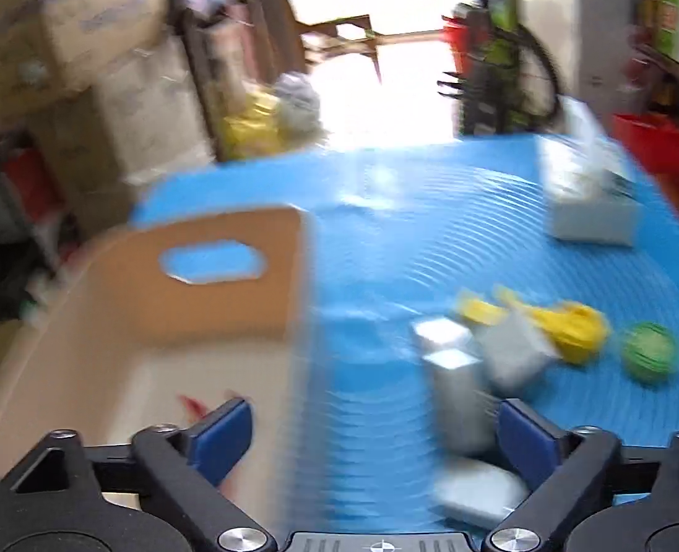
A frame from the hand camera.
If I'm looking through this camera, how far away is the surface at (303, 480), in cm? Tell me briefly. The depth is 21.7 cm.
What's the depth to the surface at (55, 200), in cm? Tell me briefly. Roughly 106.6 cm.
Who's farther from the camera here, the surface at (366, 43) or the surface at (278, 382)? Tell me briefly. The farther one is the surface at (366, 43).
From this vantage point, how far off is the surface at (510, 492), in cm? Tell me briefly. Depth: 23.4 cm.
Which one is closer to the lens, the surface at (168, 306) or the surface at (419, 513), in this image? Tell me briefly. The surface at (419, 513).
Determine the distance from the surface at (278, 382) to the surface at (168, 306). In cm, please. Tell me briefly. Close to 12.4 cm.
